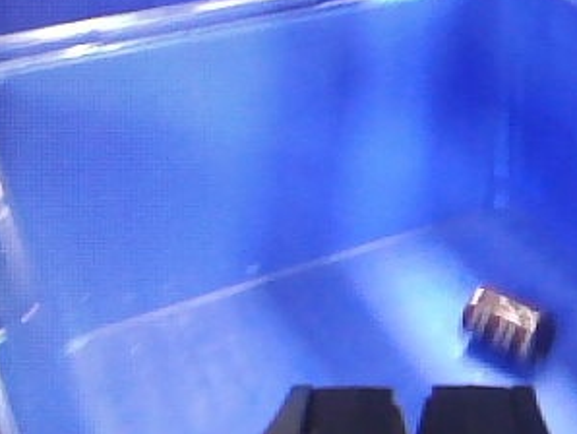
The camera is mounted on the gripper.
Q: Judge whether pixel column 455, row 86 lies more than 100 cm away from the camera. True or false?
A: False
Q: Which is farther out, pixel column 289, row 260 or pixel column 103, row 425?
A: Pixel column 289, row 260
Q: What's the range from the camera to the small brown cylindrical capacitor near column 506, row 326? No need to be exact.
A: ~49 cm
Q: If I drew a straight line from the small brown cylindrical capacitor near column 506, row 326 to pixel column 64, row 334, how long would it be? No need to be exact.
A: ~24 cm
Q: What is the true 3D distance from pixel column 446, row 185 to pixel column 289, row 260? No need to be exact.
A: ~11 cm
